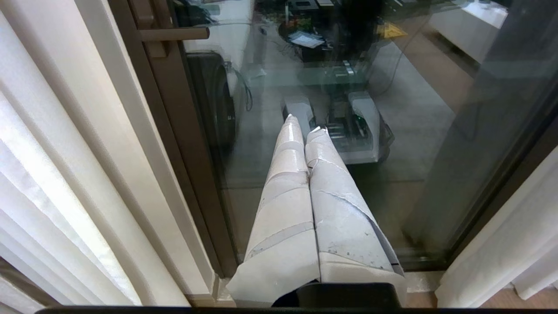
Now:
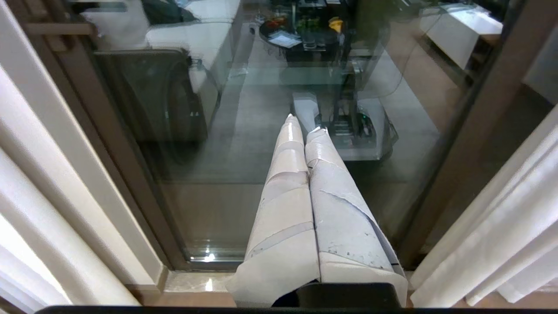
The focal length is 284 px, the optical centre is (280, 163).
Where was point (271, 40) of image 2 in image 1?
[293, 40]
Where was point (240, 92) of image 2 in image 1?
[260, 94]
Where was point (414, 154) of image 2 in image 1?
[430, 149]
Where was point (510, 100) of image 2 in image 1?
[527, 92]
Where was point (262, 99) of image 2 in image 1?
[282, 100]
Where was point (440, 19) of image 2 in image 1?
[456, 15]
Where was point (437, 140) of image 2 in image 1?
[454, 134]
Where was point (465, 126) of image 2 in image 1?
[481, 120]
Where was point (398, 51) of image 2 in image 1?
[415, 49]
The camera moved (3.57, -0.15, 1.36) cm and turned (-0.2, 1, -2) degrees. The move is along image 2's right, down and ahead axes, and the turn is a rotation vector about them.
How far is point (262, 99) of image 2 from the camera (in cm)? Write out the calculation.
In image 1: (282, 100)
Lens distortion: small
Corrected for the turn = (282, 100) rotated by (0.2, -1, 2) degrees = (279, 99)
Parallax in x = 279 - 262 = 17 px
Pixels from centre = 279 - 280 = -1 px
Depth = (focal length · move right - pixels from centre · move ahead) / parallax = (284 · 3.57 - (-1) · 1.36) / 17 = (1013.88 - (-1.36)) / 17 = 1015.24 / 17 = 59.7 cm
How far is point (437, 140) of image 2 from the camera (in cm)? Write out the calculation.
In image 1: (454, 134)
Lens distortion: small
Corrected for the turn = (454, 134) rotated by (0.2, -1, 2) degrees = (448, 139)
Parallax in x = 448 - 437 = 11 px
Pixels from centre = 448 - 280 = 168 px
Depth = (focal length · move right - pixels from centre · move ahead) / parallax = (284 · 3.57 - 168 · 1.36) / 11 = (1013.88 - 228.48) / 11 = 785.4 / 11 = 71.4 cm
